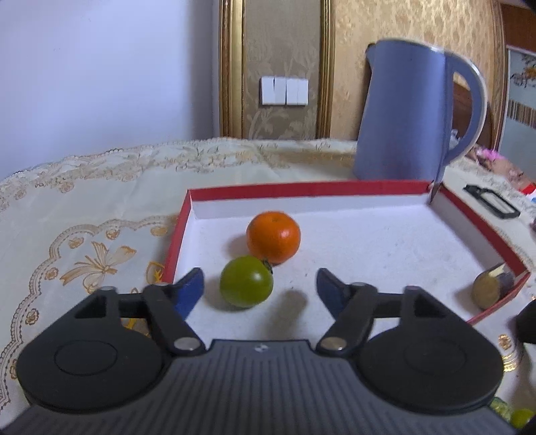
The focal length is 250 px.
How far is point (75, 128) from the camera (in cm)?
62.5
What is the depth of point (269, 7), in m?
0.603
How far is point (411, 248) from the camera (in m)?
0.219
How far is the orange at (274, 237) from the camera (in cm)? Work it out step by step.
Real size: about 4.3 cm
Edges: (248, 226), (298, 247)
Size in pixels = sqrt((298 - 248)^2 + (247 - 226)^2) = 54 px
Distance from the camera = focal length * real size / size in pixels = 250 * 4.3 / 54 = 19.9 cm
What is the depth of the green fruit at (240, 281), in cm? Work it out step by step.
Real size: about 3.4 cm
Edges: (219, 281), (273, 281)
Size in pixels = 273 - 219 = 54 px
Distance from the camera = focal length * real size / size in pixels = 250 * 3.4 / 54 = 15.7 cm
